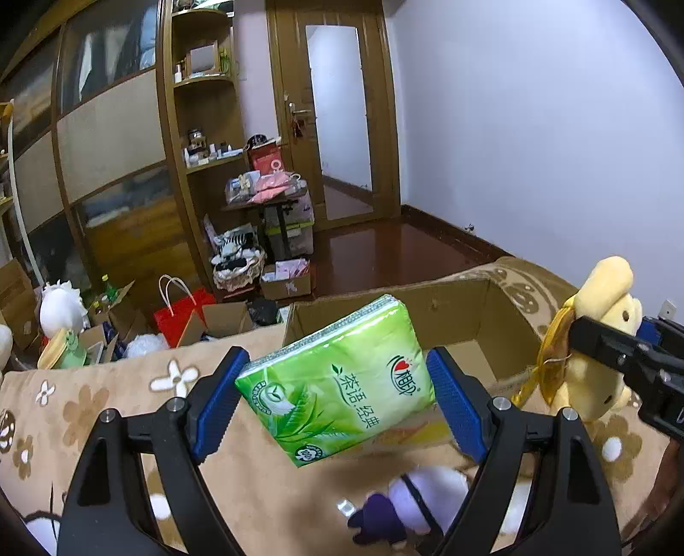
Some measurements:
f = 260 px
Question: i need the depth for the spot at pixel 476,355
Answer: 314 mm

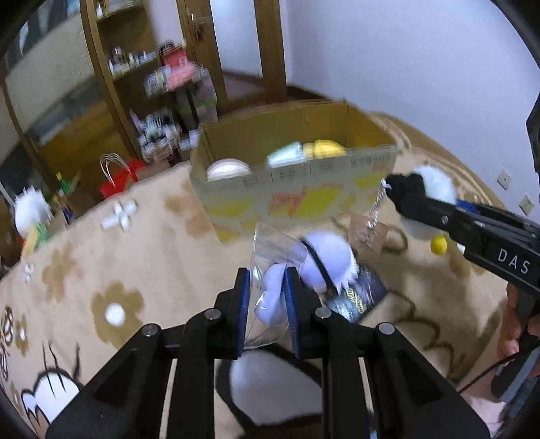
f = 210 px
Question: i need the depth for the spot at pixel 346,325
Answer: 69 mm

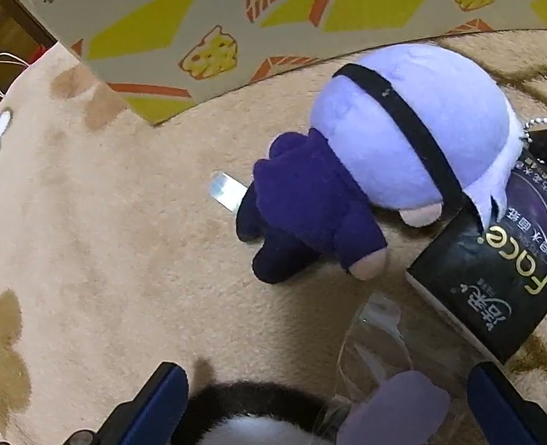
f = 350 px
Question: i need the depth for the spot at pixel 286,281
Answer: 129 mm

